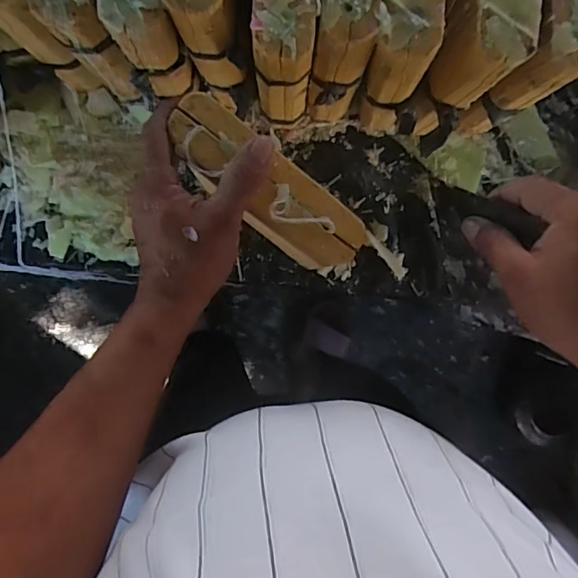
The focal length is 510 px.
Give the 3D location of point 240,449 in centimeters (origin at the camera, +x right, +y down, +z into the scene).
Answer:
(-2.7, 9.0, 28.7)

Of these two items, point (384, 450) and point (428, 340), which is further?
point (428, 340)

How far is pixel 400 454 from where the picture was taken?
10.75 inches

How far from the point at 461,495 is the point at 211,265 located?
0.209m

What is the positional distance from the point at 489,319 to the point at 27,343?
1.288 m

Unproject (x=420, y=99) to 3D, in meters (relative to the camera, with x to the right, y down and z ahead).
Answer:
(0.126, -0.181, 0.491)

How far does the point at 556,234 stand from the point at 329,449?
19.3 centimetres

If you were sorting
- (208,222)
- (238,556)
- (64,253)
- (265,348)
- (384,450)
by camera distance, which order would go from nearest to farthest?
1. (238,556)
2. (384,450)
3. (208,222)
4. (64,253)
5. (265,348)

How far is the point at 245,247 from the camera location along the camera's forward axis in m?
0.592

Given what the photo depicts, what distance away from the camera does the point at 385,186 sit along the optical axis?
59.3 cm

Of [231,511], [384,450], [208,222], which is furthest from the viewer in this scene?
[208,222]

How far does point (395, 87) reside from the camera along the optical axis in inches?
17.15

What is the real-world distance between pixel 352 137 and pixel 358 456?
41.9 cm

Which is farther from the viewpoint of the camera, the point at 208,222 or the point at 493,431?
the point at 493,431

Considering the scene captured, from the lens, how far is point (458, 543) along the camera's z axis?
212 millimetres

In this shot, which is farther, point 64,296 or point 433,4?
point 64,296

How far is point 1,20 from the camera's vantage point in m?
0.387

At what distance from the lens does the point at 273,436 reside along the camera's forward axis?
0.953 feet

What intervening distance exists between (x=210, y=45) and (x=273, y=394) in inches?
41.47

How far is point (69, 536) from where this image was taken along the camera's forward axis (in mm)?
305

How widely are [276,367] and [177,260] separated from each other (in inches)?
40.61

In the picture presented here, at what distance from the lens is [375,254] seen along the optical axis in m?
0.581

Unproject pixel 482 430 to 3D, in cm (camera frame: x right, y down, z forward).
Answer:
(53.0, 38.8, 140.6)
